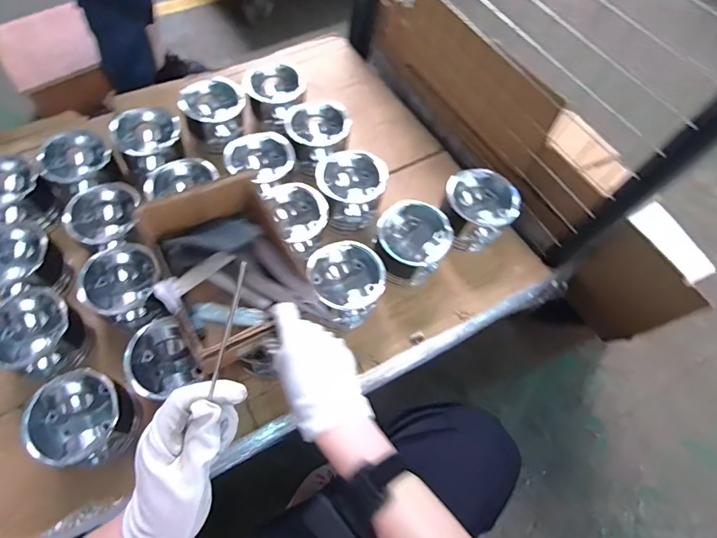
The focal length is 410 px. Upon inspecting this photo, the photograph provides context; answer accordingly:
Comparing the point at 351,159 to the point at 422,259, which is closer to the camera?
the point at 422,259

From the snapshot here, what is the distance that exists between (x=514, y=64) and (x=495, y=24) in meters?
0.07

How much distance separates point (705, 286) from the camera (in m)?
1.20

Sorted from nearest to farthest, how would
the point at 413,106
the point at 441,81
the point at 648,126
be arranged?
the point at 648,126 < the point at 441,81 < the point at 413,106

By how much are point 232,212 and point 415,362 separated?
34.8 centimetres

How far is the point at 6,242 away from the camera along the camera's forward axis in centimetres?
57.3

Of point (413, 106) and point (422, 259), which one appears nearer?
point (422, 259)

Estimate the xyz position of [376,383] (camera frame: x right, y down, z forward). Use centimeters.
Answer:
(2.4, 16.7, 60.3)

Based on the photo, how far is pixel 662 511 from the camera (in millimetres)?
888

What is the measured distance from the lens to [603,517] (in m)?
0.87

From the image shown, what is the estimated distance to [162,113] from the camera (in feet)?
2.30

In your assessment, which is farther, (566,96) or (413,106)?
(413,106)

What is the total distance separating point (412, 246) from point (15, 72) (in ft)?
3.60

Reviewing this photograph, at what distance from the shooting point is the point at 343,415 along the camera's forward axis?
37.4 centimetres

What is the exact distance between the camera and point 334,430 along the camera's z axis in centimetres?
36.2

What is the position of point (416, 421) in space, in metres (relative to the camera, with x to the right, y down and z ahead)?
(0.073, 0.196, 0.538)

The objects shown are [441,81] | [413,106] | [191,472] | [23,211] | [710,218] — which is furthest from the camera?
[710,218]

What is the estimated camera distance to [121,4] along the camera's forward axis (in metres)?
0.80

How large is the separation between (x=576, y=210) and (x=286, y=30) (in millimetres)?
1268

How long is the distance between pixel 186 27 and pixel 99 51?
0.54 m

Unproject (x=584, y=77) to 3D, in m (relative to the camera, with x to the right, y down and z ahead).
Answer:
(0.302, -0.258, 0.592)

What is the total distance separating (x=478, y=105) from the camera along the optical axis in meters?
0.78

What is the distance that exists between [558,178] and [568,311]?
41.1 cm
